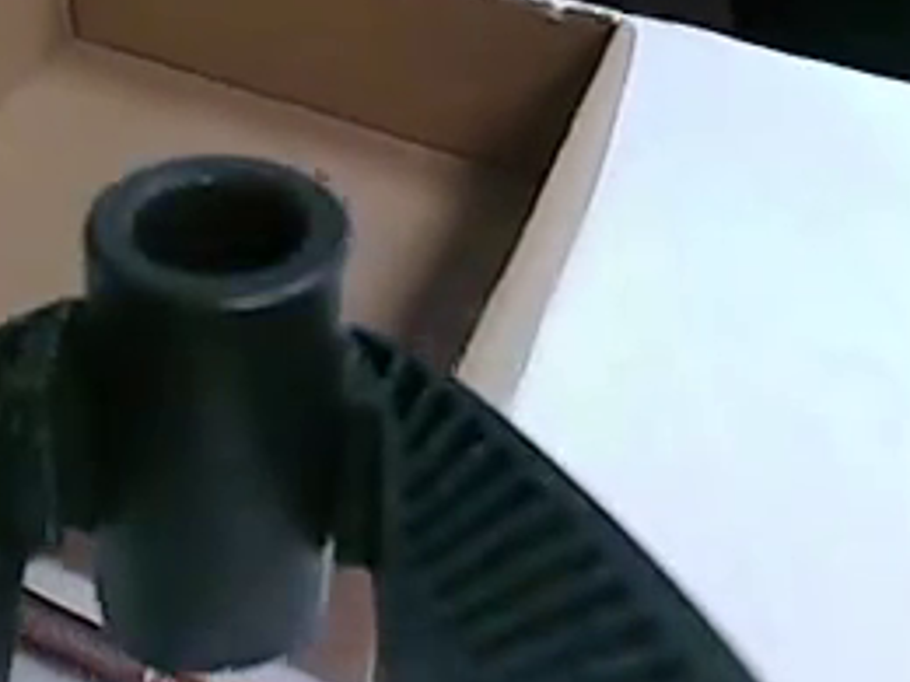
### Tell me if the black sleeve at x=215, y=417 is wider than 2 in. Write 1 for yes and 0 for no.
0

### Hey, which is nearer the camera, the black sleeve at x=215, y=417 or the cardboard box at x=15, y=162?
The black sleeve is nearer the lens.

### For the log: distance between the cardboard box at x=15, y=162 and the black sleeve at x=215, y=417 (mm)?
Just about 271 mm.

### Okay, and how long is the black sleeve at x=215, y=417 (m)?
It's about 0.045 m long.

